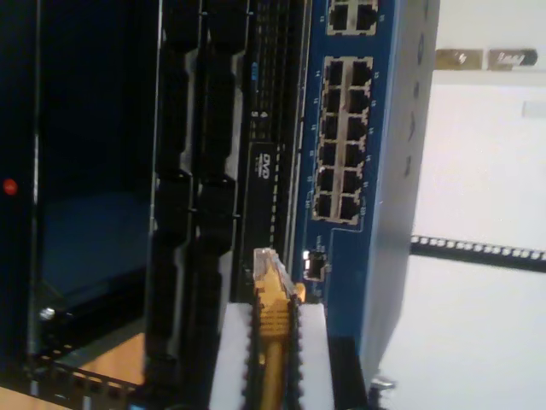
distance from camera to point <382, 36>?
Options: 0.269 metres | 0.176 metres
0.269 metres
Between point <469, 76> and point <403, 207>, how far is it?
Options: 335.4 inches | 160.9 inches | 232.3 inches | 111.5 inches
111.5 inches
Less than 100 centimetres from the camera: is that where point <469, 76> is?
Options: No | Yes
No
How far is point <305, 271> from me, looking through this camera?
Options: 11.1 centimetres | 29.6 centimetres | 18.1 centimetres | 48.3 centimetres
29.6 centimetres
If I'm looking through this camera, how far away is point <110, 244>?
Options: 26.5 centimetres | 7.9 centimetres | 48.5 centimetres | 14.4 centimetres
48.5 centimetres
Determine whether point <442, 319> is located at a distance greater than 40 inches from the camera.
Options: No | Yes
Yes
